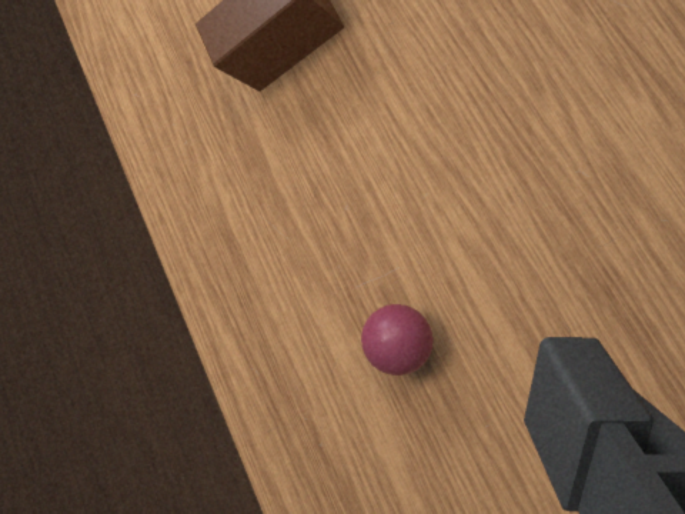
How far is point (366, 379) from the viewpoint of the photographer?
16.34 inches

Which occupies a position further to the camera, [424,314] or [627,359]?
[424,314]

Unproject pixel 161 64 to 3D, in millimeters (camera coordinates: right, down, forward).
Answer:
(-135, -144, 509)

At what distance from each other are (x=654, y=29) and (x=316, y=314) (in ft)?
0.801

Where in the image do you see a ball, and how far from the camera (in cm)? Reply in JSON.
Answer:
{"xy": [397, 339], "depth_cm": 36.8}

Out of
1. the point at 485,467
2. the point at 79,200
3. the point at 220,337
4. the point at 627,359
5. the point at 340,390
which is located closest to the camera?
the point at 627,359

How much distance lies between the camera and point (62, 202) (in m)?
1.744

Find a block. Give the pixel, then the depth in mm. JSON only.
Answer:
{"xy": [266, 36], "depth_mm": 414}

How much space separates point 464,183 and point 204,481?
1.255 metres

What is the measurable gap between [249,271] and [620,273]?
0.744 ft

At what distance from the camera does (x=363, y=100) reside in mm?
432

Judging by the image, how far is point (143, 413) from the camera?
5.138 feet

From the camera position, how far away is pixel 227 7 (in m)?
0.416

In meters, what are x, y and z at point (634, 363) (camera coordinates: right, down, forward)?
(0.146, 0.053, 0.353)

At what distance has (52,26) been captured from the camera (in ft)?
5.968

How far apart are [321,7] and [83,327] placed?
4.745ft

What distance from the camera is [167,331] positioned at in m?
1.555

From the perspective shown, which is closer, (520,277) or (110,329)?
(520,277)

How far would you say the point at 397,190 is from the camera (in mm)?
417
